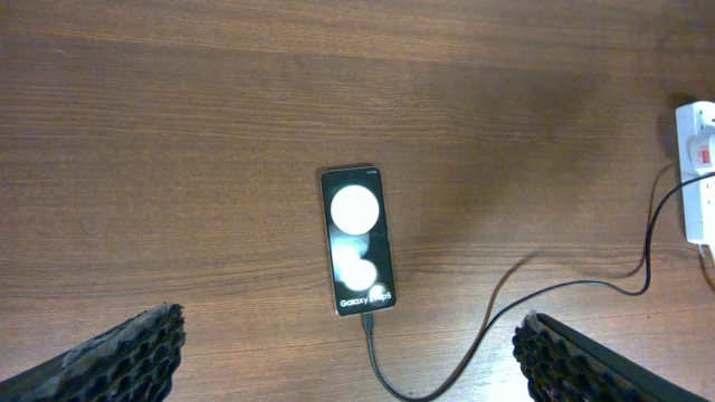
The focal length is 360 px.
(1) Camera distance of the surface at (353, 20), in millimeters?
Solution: Roughly 446 millimeters from the viewpoint.
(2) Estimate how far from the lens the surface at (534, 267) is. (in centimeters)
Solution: 47.2 centimeters or so.
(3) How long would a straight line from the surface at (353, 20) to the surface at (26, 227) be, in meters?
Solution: Estimated: 0.415 meters.
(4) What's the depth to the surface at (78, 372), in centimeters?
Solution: 6.2 centimeters or so.
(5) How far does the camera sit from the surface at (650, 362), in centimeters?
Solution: That's 50.2 centimeters.
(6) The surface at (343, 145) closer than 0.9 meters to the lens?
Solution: yes
